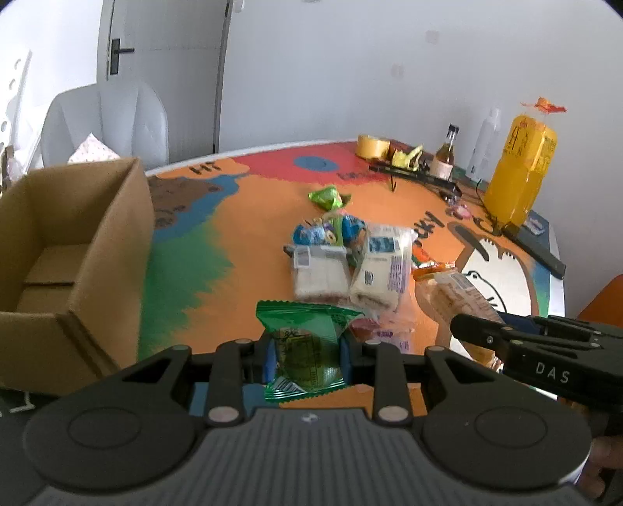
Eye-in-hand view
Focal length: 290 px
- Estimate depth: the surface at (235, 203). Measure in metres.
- It's 0.397 metres away.
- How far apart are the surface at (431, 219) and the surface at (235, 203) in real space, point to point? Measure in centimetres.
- roughly 31.8 centimetres
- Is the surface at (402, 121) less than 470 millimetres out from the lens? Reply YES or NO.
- NO
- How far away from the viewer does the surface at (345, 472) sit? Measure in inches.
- The depth is 1.7 inches.
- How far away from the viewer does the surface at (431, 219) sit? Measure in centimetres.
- The depth is 46.0 centimetres.
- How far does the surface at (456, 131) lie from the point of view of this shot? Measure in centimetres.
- The camera is 56.8 centimetres from the surface at (456, 131).
